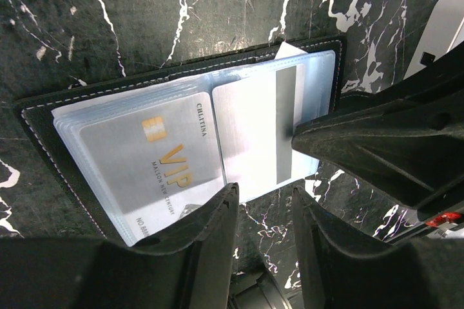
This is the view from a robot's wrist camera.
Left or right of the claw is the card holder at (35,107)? Left
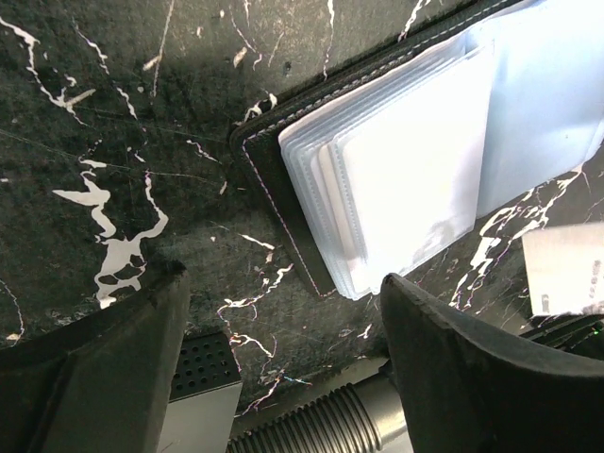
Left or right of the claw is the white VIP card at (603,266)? Right
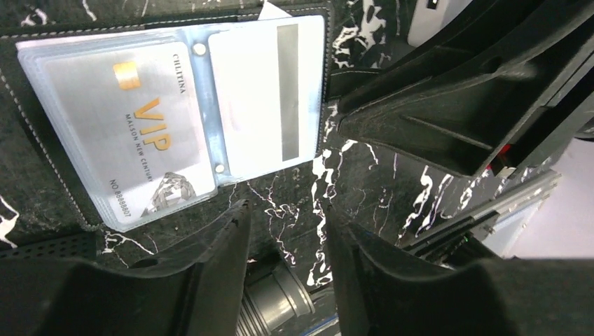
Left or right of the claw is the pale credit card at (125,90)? Left
